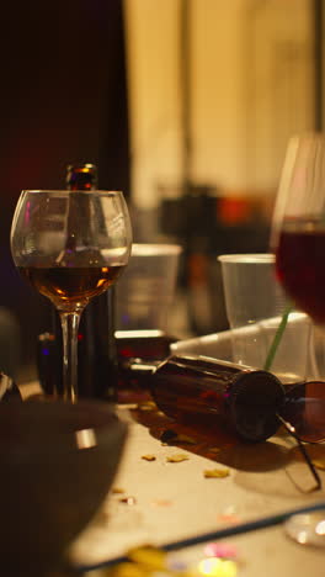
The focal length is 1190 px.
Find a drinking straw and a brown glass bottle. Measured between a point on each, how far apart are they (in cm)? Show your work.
Drinking straw: pixel (277, 338), depth ≈ 106.4 cm
Brown glass bottle: pixel (88, 329), depth ≈ 108.7 cm
Difference in the image plane ≈ 17.1 cm
Depth difference = 108.7 − 106.4 = 2.3 cm
Straight-line distance = √(difference in the image plane² + depth difference²) = √(17.1² + 2.3²) = 17.3 cm
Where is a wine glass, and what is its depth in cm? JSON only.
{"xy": [70, 254], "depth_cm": 98.3}
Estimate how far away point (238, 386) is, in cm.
96.5
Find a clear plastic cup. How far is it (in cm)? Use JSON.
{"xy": [262, 316], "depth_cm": 109.9}
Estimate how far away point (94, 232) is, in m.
0.981
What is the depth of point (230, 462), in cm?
93.6
